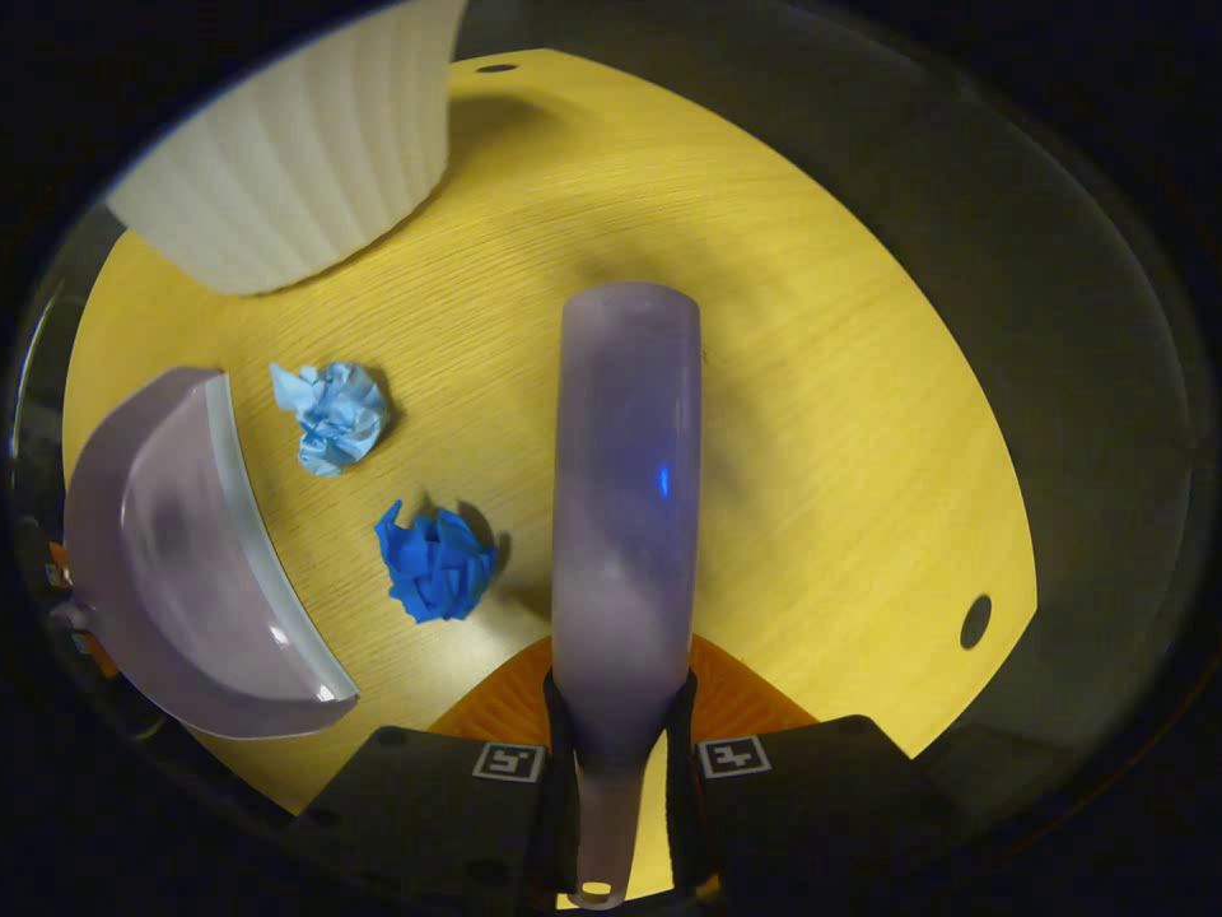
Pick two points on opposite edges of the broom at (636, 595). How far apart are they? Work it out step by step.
True size: about 3.5 cm
Opposite edges: (551, 594), (692, 597)
Size in pixels = sqrt((692 - 551)^2 + (597 - 594)^2) = 141 px
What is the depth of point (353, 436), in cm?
13.2
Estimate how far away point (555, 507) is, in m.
0.098
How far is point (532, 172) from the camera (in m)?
0.178
